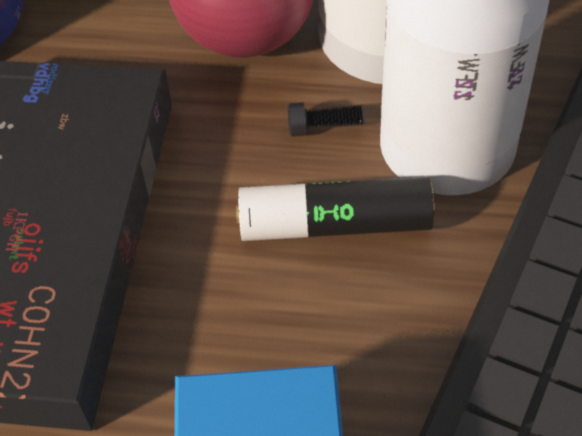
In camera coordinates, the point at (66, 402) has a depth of 290 mm.
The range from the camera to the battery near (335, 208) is 332 mm.
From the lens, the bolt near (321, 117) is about 366 mm away.
